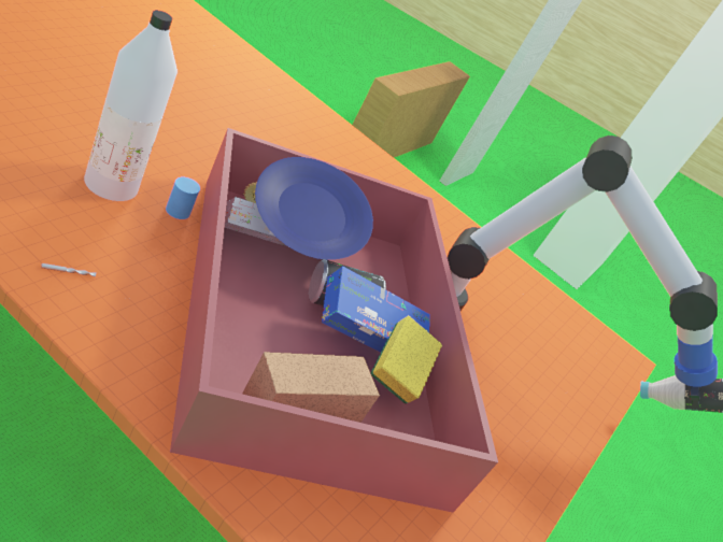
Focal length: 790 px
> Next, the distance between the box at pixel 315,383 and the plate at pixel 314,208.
0.39 m
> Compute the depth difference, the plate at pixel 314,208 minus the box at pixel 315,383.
0.30 m
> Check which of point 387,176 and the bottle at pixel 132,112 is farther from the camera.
point 387,176
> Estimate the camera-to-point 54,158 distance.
1.29 m
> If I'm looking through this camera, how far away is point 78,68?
1.52 m
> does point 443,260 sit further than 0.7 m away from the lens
yes
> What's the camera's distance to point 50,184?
1.24 m
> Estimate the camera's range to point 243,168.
1.40 m
